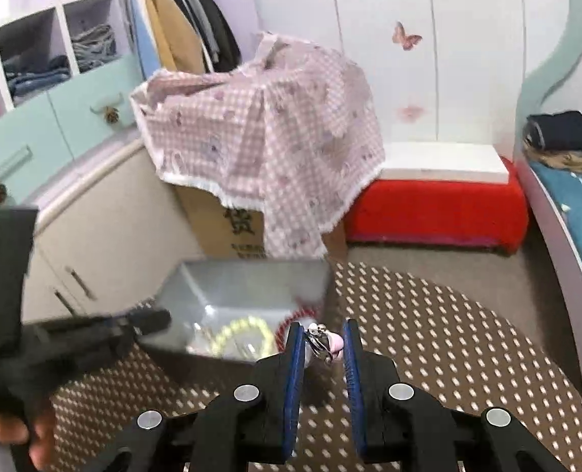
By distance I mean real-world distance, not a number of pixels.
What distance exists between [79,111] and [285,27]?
94.1 cm

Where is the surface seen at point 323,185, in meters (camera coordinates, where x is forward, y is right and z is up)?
(0.917, 0.093, 0.149)

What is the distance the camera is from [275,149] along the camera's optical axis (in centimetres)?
72.5

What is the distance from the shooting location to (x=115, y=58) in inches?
34.45

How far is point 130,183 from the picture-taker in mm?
860

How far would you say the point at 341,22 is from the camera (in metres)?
1.125

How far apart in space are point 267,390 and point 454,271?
4.224ft

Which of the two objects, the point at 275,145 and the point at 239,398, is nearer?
the point at 239,398

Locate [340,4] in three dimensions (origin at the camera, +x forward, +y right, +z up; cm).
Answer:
(107.0, 18.1, 100.6)

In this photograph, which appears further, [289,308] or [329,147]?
[329,147]

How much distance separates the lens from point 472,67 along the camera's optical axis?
3.416 ft

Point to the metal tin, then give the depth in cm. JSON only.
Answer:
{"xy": [245, 296], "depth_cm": 29.4}

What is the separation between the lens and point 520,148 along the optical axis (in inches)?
42.67

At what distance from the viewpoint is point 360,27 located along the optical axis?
1.113 m

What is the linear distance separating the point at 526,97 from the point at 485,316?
1315 mm

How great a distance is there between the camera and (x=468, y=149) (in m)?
1.194

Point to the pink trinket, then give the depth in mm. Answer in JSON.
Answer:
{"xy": [326, 345], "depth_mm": 125}

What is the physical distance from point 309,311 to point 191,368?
119mm

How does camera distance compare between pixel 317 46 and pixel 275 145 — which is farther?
pixel 317 46
